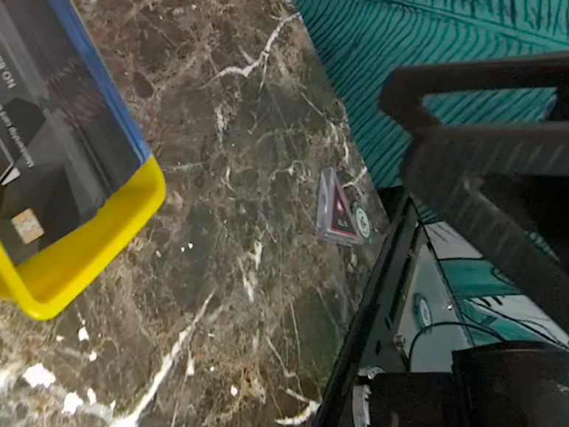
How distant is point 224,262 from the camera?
0.324 metres

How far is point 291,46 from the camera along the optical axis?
49.4cm

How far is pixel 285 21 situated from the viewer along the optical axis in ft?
1.624

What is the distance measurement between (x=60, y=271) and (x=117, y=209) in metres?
0.039

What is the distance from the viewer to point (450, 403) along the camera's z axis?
380mm

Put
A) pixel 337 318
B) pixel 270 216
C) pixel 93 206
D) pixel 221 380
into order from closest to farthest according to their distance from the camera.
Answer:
pixel 93 206 < pixel 221 380 < pixel 270 216 < pixel 337 318

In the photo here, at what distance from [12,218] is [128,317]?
0.301ft

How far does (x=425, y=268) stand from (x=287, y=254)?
11.88 inches

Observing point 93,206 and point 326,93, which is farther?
point 326,93

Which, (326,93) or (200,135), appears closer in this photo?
(200,135)

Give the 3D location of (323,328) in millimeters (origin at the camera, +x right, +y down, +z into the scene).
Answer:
(24, 82, 419)

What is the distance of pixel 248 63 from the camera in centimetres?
41.4

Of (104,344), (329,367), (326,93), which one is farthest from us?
(326,93)

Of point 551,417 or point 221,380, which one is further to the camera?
point 551,417

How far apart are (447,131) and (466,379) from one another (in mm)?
264

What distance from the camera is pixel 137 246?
0.258 m

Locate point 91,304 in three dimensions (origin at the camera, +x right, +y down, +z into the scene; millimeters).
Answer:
(-90, 41, 223)

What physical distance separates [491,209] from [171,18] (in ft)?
0.837

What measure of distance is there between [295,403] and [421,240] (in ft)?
1.174

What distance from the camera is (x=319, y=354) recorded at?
406 mm

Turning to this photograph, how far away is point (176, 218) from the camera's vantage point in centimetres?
29.3

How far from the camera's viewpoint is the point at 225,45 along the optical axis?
1.274 feet

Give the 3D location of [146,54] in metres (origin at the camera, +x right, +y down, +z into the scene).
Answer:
(-0.086, -0.094, 0.299)
